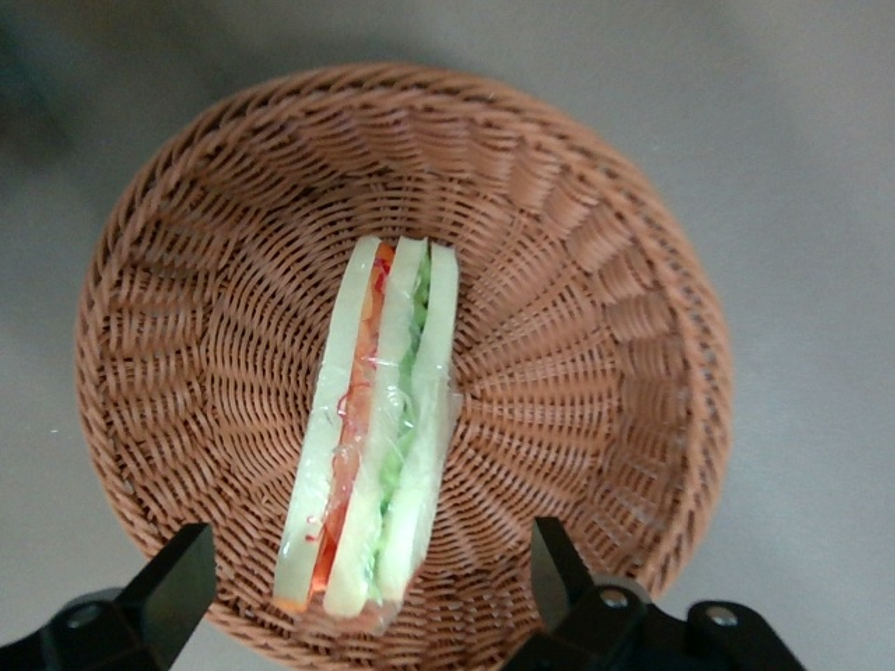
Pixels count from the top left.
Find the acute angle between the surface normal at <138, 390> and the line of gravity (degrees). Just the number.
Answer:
53
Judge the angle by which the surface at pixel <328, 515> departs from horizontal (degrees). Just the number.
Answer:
33
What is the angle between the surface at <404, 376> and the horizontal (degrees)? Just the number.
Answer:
49
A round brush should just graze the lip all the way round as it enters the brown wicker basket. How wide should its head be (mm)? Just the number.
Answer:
267
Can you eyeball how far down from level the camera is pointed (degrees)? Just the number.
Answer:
75
